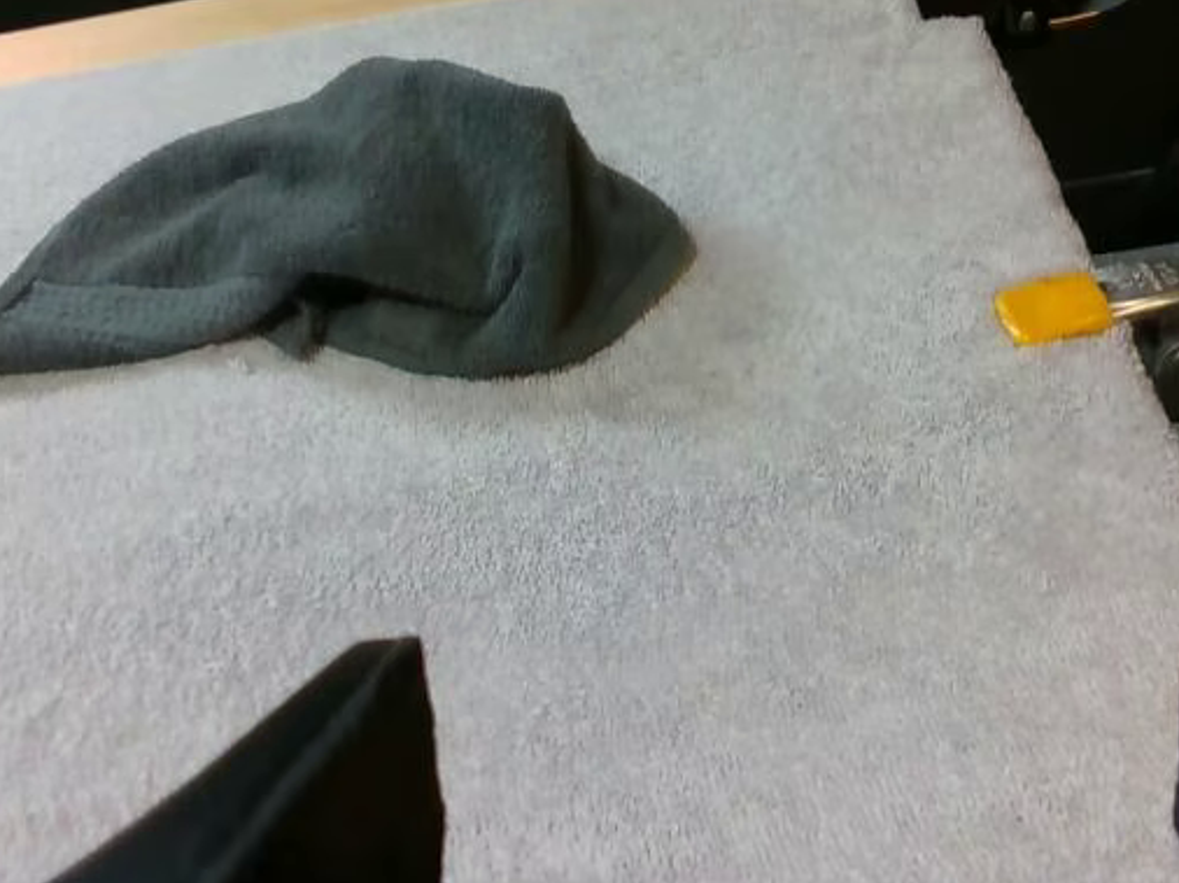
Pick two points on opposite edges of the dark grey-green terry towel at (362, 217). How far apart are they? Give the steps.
Physical size ≈ 22.1 cm
Endpoints: (69, 216), (677, 219)
Apparent size = √((677 - 69)² + (219 - 216)²) = 608 px
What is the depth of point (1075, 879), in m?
0.325
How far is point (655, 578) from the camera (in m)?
0.398
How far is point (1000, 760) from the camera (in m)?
0.348
